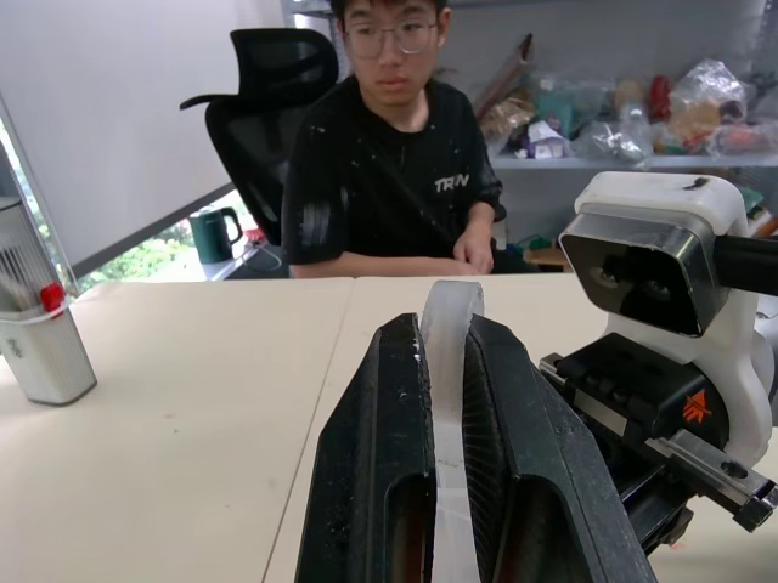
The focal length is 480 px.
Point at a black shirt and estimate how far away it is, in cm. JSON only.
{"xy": [389, 171], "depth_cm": 88.1}
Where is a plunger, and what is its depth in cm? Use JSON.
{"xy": [447, 329], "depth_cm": 9.5}
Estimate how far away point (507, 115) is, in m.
1.401
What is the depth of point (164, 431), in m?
0.406
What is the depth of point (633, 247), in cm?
13.3
